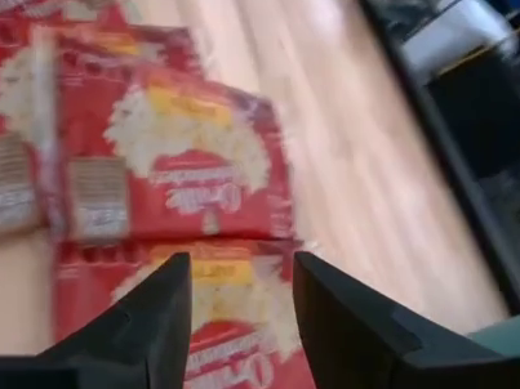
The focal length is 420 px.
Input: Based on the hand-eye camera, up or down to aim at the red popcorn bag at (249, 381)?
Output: down
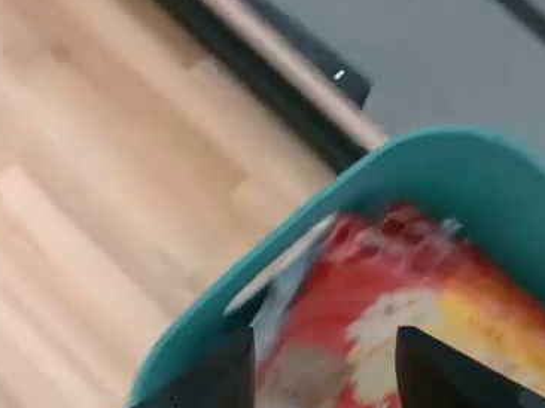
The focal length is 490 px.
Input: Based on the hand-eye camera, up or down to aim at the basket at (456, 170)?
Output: up
